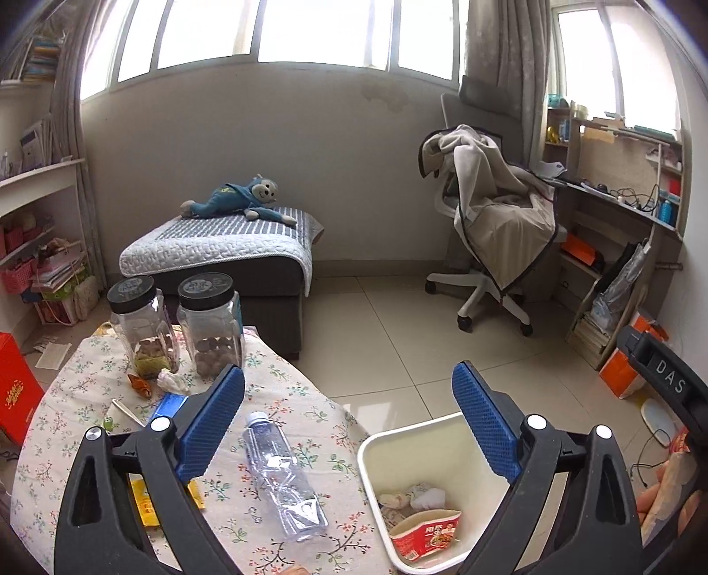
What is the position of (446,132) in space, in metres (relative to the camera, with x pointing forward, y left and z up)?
(0.949, -0.411, 0.675)

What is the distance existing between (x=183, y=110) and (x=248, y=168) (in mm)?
449

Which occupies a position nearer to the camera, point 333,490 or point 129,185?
point 333,490

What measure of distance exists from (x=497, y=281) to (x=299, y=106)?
3.520ft

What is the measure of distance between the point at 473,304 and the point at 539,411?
1.770 feet

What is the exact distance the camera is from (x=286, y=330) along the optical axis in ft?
2.520

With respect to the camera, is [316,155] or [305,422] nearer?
[305,422]

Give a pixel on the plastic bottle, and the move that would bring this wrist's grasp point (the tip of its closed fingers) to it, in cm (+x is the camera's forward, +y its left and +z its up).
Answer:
(283, 480), offset (12.1, 7.3, -17.9)

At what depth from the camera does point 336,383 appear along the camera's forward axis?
77.7 centimetres

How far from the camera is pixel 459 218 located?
81.9 centimetres

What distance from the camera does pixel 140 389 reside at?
338 mm

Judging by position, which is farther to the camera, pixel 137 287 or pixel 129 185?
pixel 129 185

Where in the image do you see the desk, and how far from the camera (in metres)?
(310,398), 0.411 metres

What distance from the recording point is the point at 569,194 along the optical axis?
1.037m

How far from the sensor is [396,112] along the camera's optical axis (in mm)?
1074

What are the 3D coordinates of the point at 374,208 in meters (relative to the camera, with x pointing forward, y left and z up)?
(1.287, -0.127, 0.411)

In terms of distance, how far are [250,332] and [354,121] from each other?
40.44 inches

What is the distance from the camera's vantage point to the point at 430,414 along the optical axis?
2.264ft

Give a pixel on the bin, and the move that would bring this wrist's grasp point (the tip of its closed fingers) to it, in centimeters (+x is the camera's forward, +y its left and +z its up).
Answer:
(425, 431), offset (23.9, -11.8, -17.9)

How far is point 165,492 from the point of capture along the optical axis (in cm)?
4.0
